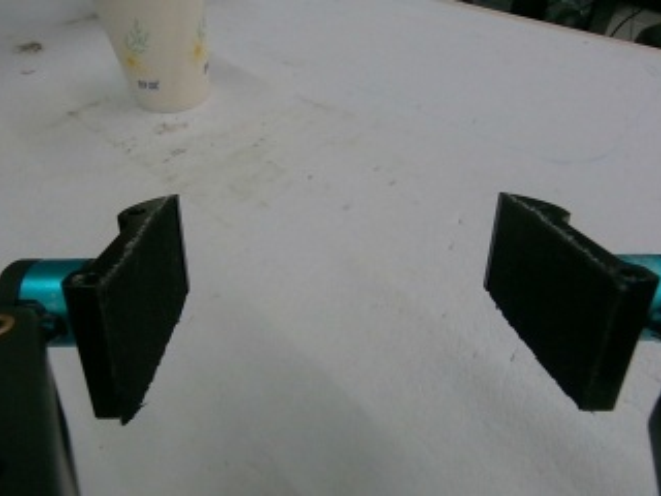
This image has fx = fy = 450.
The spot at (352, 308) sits 18.5 centimetres from the camera.
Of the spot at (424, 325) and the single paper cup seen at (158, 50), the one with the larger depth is the single paper cup seen at (158, 50).
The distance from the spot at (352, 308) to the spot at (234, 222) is 7.6 centimetres.
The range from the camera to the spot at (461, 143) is 27.3 centimetres.
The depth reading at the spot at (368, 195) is 23.6 centimetres.
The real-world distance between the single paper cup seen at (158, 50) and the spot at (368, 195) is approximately 15.7 centimetres.
